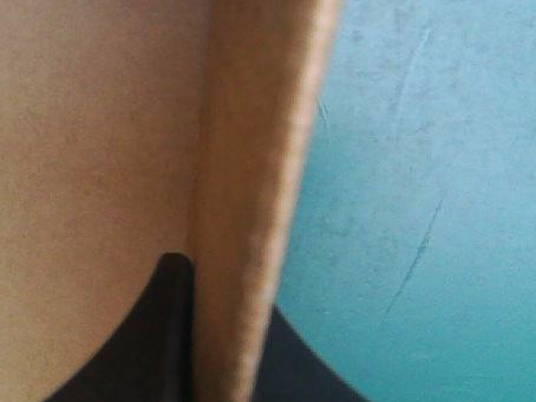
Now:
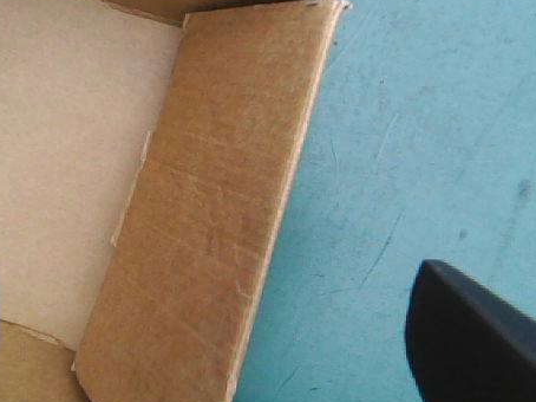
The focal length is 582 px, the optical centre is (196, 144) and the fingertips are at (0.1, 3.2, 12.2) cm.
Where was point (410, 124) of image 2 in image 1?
[451, 45]
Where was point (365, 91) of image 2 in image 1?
out of view
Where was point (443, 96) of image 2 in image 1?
out of view
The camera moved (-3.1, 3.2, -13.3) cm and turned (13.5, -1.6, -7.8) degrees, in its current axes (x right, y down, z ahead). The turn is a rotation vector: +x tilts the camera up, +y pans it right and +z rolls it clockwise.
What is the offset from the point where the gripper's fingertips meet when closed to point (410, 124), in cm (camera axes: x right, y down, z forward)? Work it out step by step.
In image 1: (451, 45)
Lens distortion: small
Without the rotation = (451, 45) rotated by (-13.5, 1.6, 7.8) degrees = (471, 219)
Shift in y = 219 - 124 = 95 px
Pixels from centre = 219 - 144 = 75 px
Depth = (focal length * move down - pixels from centre * move ahead) / shift = (582 * 3.2 - 75 * (-13.3)) / 95 = (1862.4 - (-997.5)) / 95 = 2859.9 / 95 = 30.1 cm
Right of the camera = (x - centre x) * depth / focal length = (410 - 196) * 30.1 / 582 = 11.1 cm
Down from the camera = (y - centre y) * depth / focal length = (124 - 144) * 30.1 / 582 = -1.0 cm
Offset = (right, down, depth) - fingertips = (11.1, -1.0, 30.1) - (0.1, 3.2, 12.2) = (11.0, -4.2, 17.9) cm
If I closed now, would that point be between the fingertips? no
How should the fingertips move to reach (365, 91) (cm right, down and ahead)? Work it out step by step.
In image 1: out of view, so can't triangulate
Depth by eye ~ 30.6 cm
Right of the camera = (x - centre x) * depth / focal length = (365 - 196) * 30.6 / 582 = 8.9 cm
Down from the camera = (y - centre y) * depth / focal length = (91 - 144) * 30.6 / 582 = -2.8 cm
Offset = (right, down, depth) - fingertips = (8.9, -2.8, 30.6) - (0.1, 3.2, 12.2) = (8.8, -6.0, 18.4) cm
If I closed now, would that point be between the fingertips? no
